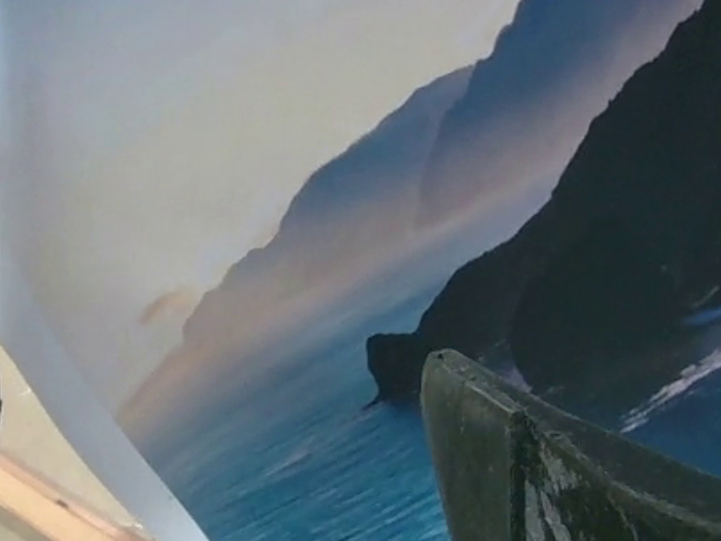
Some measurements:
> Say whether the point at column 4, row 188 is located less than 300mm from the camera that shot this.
yes
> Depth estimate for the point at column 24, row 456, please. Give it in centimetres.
about 38.3cm
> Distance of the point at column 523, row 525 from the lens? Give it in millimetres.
about 107mm
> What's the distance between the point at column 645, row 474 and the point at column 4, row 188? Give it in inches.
about 5.5in
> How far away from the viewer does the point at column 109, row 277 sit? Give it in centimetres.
about 18.7cm
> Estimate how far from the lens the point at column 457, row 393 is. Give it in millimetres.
about 133mm
